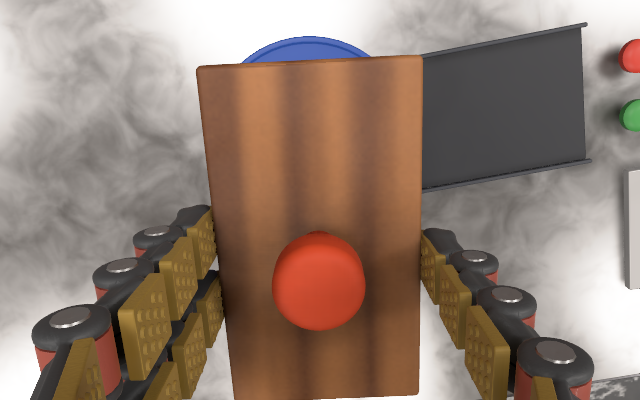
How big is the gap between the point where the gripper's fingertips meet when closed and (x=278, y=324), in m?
0.029

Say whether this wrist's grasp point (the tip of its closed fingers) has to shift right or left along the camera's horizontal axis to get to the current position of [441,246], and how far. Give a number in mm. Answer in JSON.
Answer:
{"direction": "right", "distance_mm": 41}

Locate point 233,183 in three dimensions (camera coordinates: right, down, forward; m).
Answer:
(-0.030, -0.006, 0.166)

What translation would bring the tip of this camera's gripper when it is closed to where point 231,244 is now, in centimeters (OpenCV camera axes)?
(-3.1, -1.1, 0.6)

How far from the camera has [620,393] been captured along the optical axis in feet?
5.801

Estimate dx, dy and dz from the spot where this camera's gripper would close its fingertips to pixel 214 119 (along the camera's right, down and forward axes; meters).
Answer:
(-0.035, -0.053, -0.007)

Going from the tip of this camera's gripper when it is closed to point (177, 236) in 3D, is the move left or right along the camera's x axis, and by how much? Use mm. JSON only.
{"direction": "left", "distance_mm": 43}

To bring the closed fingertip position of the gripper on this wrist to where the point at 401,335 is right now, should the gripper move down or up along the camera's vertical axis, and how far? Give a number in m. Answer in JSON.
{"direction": "down", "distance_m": 0.025}

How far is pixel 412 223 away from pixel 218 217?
6.8 cm

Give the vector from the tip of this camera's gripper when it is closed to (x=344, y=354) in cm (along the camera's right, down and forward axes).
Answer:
(1.0, 3.3, 1.8)

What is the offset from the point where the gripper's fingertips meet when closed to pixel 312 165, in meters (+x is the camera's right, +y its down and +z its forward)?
(-0.002, -0.038, -0.003)

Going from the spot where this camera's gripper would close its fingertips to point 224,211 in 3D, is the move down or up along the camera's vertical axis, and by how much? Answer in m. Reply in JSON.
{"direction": "up", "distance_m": 0.022}

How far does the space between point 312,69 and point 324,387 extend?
12.0cm

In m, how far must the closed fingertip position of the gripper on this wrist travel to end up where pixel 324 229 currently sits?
0.017

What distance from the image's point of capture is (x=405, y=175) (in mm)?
165

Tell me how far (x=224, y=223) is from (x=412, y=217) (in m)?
0.066

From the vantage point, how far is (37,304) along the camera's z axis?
634mm

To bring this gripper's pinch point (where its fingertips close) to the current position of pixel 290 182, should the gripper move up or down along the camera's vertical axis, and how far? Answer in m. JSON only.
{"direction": "up", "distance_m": 0.032}

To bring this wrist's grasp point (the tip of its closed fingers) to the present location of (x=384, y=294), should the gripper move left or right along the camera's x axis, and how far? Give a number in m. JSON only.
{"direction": "right", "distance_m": 0.024}

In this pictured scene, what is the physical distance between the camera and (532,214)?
1.979ft
